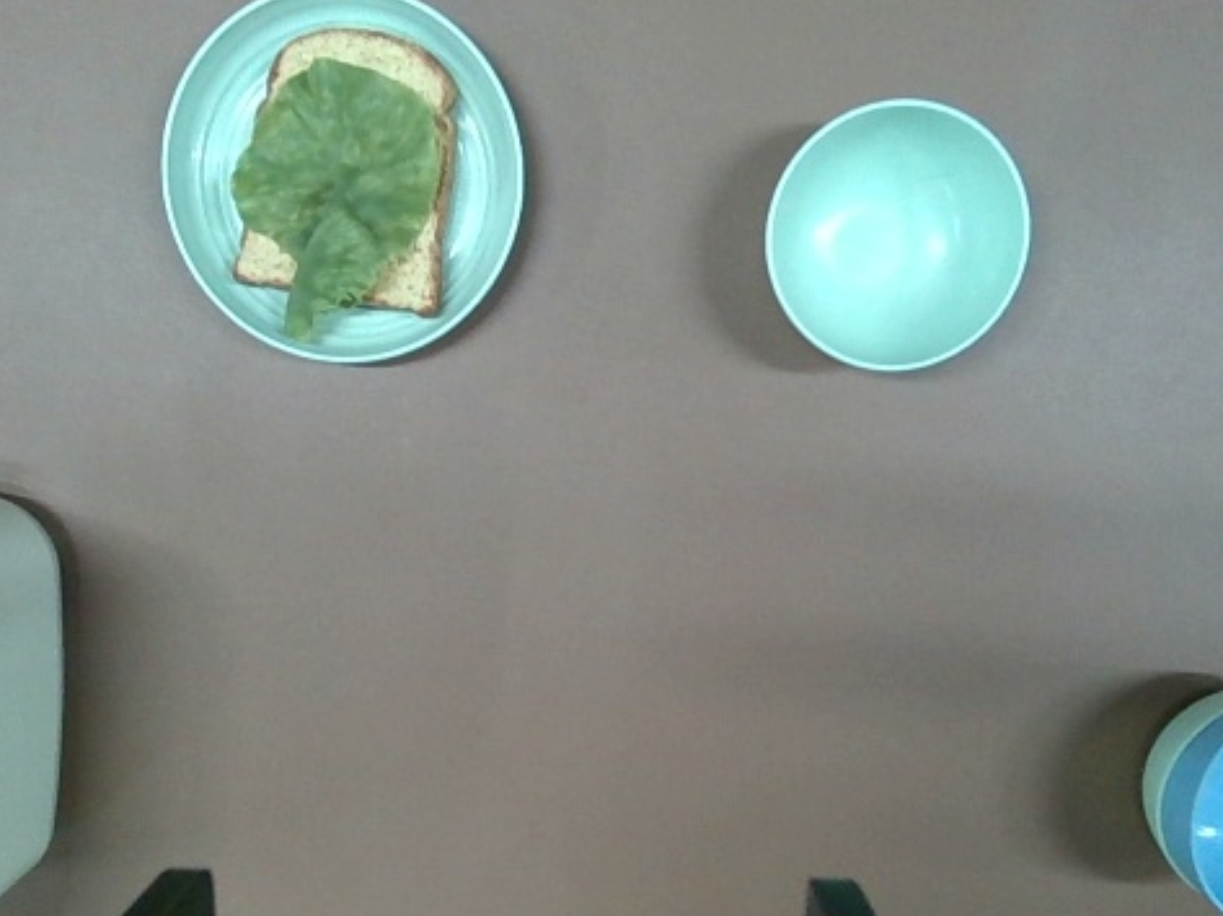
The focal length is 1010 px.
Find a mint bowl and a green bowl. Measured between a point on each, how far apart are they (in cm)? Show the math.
Mint bowl: at (901, 234), depth ≈ 55.1 cm
Green bowl: at (1157, 803), depth ≈ 57.1 cm
Difference across the image ≈ 35.5 cm
Depth difference = 57.1 − 55.1 = 2.0 cm
Distance = √(difference across the image² + depth difference²) = √(35.5² + 2.0²) = 35.6 cm
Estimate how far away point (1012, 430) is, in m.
0.582
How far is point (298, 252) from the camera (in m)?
0.549
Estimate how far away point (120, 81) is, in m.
0.560
